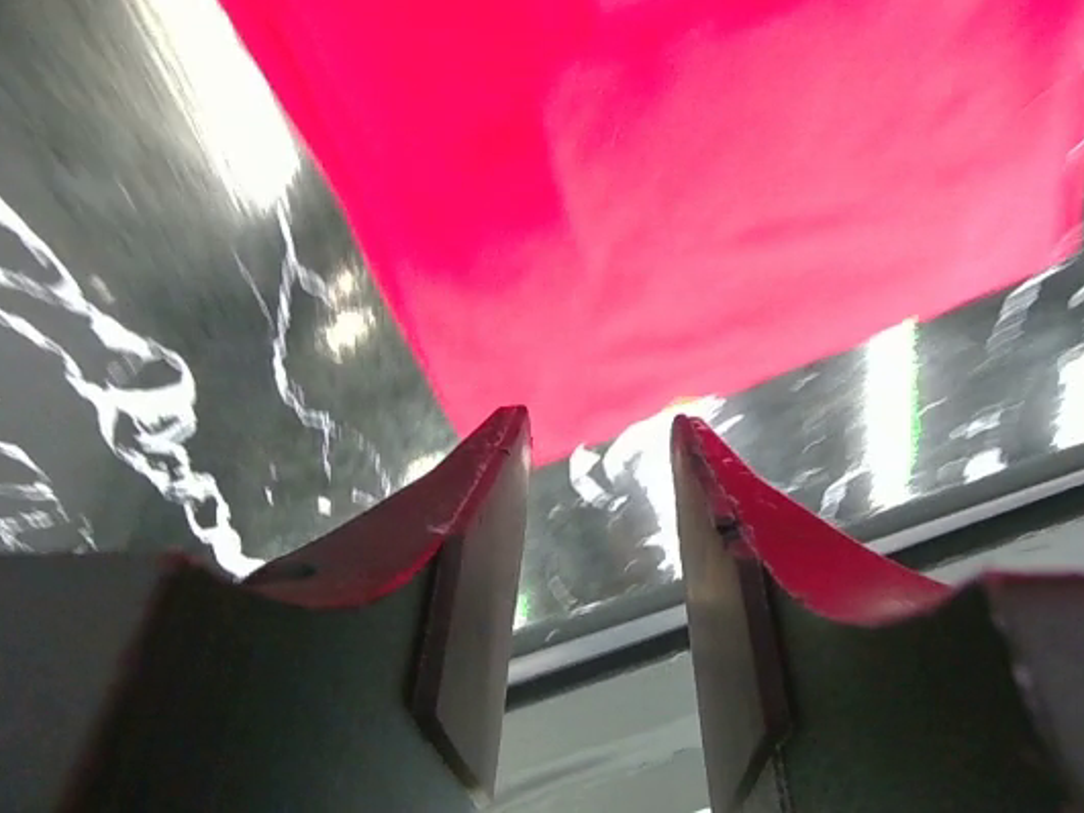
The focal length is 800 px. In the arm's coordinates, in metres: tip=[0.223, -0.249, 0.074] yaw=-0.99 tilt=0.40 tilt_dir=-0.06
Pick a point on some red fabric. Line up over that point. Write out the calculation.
Red fabric: at (674, 113)
Where the gripper would land: (545, 285)
Gap right in the picture ≈ 0.029 m
Gap up in the picture ≈ 0.043 m
Picture right, in the arm's axes = (cos(yaw), sin(yaw)) = (cos(-0.99), sin(-0.99)) = (0.549, -0.836)
Picture up, in the arm's axes = (-sin(yaw), cos(yaw)) = (0.836, 0.549)
Move = gap right · picture right + gap up · picture up = 0.029 · (0.549, -0.836) + 0.043 · (0.836, 0.549) = (0.052, -0.001) m
Goal = tip + move = (0.223, -0.249) + (0.052, -0.001) = (0.275, -0.250) m
Length of the move = √(0.052² + (-0.001)²) = 0.052 m
Lined up before moving (within 0.02 m)? 0.052 ≥ 0.02, so no
